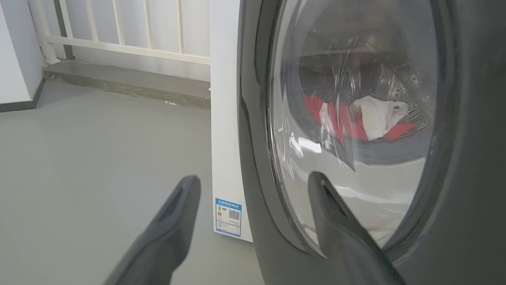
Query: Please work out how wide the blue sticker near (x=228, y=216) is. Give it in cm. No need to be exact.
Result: Approximately 7 cm
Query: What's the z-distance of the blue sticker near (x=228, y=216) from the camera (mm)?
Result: Approximately 620 mm
